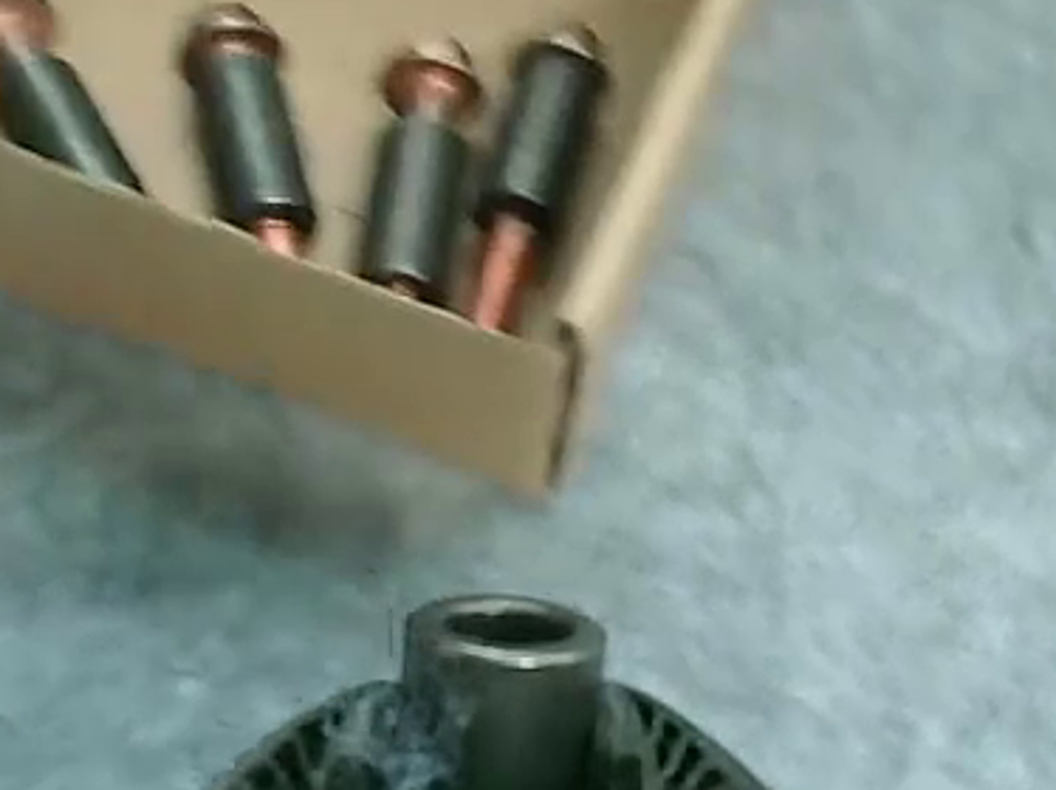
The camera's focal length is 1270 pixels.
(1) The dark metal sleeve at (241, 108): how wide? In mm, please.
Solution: 17 mm
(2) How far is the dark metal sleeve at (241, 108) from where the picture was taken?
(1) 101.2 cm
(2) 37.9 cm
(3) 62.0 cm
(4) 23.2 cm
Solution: 4
